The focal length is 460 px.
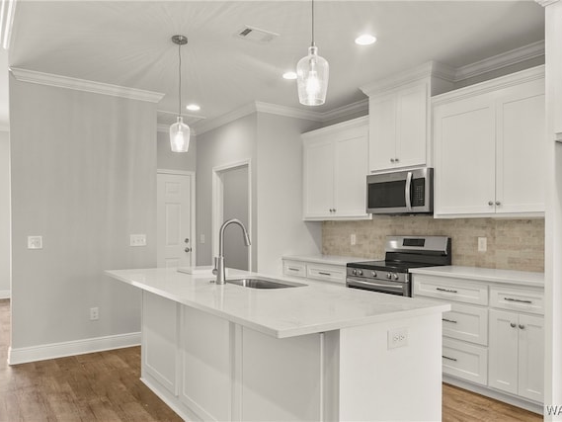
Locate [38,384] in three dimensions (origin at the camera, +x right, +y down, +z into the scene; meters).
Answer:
(-1.85, 1.33, 3.47)

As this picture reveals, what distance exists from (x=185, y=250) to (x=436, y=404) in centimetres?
484

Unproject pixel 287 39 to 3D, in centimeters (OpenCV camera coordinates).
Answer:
(5, -125, 333)

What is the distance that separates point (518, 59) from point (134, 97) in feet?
11.5

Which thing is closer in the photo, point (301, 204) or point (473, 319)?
point (473, 319)

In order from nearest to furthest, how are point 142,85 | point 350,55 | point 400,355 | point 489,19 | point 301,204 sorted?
1. point 400,355
2. point 489,19
3. point 350,55
4. point 142,85
5. point 301,204

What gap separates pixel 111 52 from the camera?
3.60 metres

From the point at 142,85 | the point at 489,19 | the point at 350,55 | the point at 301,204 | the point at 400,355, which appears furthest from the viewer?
the point at 301,204

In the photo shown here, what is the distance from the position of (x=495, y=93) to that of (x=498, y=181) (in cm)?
65

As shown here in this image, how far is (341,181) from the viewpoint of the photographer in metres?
4.88

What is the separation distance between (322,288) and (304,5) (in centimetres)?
172

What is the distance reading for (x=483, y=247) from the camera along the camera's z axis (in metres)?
3.81

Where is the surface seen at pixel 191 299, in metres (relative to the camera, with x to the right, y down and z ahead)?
(-0.45, 0.44, 2.27)

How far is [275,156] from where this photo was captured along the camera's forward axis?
5.23 meters

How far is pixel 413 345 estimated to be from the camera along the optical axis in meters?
2.08

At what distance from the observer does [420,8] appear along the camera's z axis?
288 cm

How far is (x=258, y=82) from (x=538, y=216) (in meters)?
2.65

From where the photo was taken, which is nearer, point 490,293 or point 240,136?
point 490,293

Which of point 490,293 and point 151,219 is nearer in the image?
point 490,293

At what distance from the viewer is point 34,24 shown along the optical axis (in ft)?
10.1

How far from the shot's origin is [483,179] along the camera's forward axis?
11.4 ft

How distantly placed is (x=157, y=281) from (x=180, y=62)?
1.91 meters

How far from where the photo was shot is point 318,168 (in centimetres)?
519
